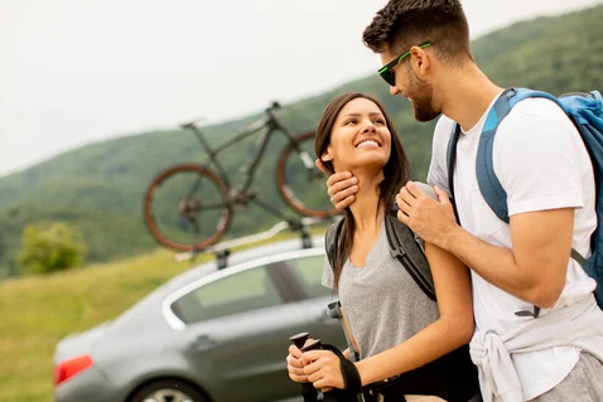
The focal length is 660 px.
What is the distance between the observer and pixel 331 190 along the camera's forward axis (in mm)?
2272

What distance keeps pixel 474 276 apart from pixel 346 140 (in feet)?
2.13

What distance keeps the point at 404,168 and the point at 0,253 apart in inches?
2458

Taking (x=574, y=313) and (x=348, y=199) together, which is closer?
(x=574, y=313)

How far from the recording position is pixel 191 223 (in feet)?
26.7

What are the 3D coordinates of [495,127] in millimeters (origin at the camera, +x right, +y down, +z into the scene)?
(509, -192, 1769)

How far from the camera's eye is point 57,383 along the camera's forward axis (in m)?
5.50

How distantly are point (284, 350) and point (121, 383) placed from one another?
137cm

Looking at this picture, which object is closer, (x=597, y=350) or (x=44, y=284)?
(x=597, y=350)

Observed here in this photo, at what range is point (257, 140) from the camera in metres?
8.28

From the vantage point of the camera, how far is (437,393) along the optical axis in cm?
203

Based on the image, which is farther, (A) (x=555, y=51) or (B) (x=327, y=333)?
(A) (x=555, y=51)

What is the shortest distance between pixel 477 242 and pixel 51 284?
54.5 ft

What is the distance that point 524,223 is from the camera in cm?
166

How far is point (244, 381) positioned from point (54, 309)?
35.3 feet

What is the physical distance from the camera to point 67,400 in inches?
212

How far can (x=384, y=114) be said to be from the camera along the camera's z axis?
2.36 metres

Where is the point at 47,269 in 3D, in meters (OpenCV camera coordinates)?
(-10.06, 2.70, 25.72)

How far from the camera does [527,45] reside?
126 ft

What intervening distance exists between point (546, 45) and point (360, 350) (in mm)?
34676

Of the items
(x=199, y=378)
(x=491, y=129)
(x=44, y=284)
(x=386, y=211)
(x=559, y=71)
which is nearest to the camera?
(x=491, y=129)

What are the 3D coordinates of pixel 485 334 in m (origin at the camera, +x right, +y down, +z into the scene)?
(0.51, 0.38, 1.88)

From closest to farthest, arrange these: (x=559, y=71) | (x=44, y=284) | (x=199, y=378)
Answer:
(x=199, y=378) < (x=44, y=284) < (x=559, y=71)
